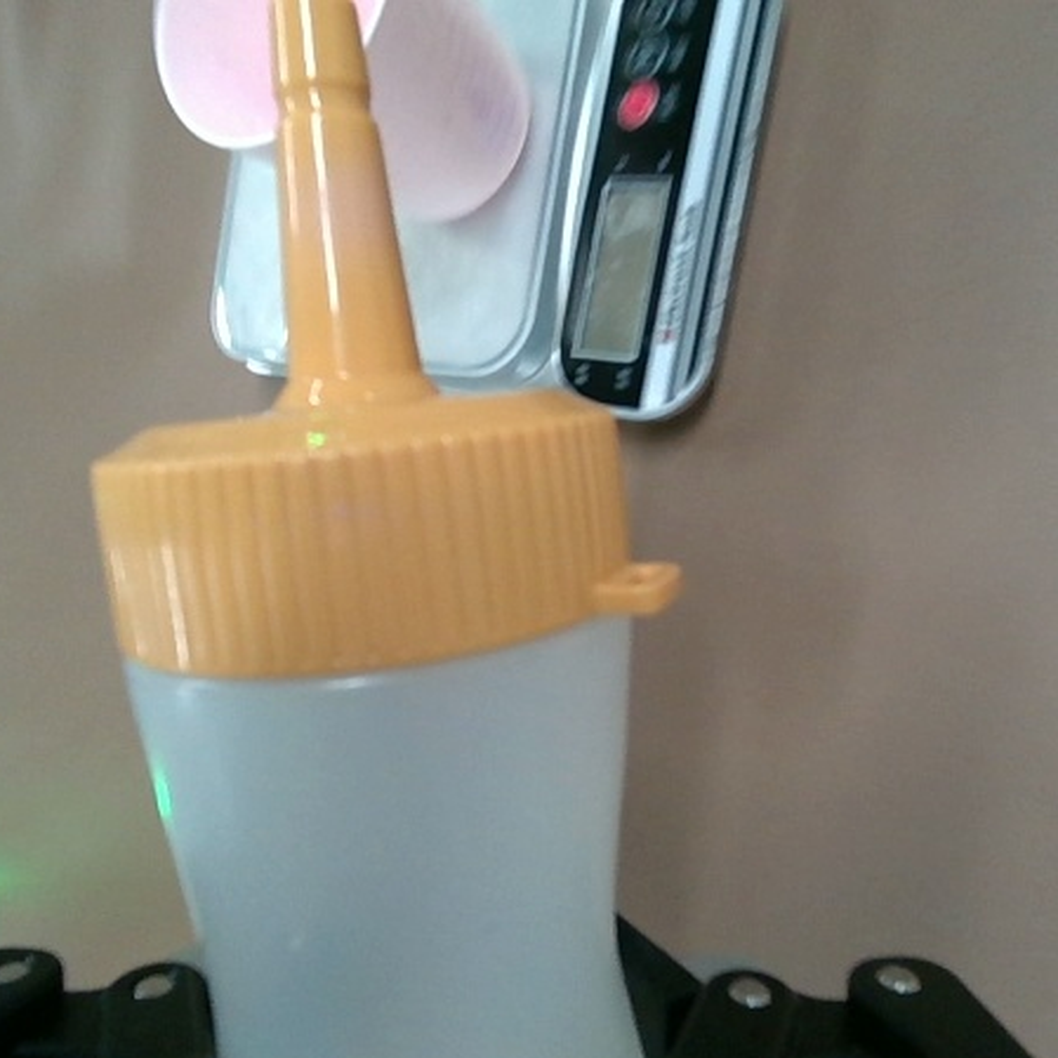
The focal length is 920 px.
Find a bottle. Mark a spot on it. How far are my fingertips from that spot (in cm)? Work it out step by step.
Where the fingertips would meet: at (480, 901), depth: about 16.4 cm
Bottle: at (375, 583), depth: about 7.1 cm
Forward = object depth - fingertip depth = 7.1 - 16.4 = -9.3 cm
Right of the fingertips: about -0.2 cm
Down from the fingertips: about -5.9 cm
Straight-line distance = sqrt(forward^2 + right^2 + down^2) = sqrt((-9.3)^2 + (-0.2)^2 + (-5.9)^2) = 11.0 cm
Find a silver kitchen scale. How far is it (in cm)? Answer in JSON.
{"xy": [585, 281], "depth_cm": 28.4}
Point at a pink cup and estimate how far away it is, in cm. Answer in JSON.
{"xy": [448, 81], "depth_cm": 24.4}
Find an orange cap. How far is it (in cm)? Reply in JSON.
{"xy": [380, 524], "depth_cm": 7.0}
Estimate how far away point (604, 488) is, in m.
0.083
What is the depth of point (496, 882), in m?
0.085
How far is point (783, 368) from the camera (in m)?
0.276
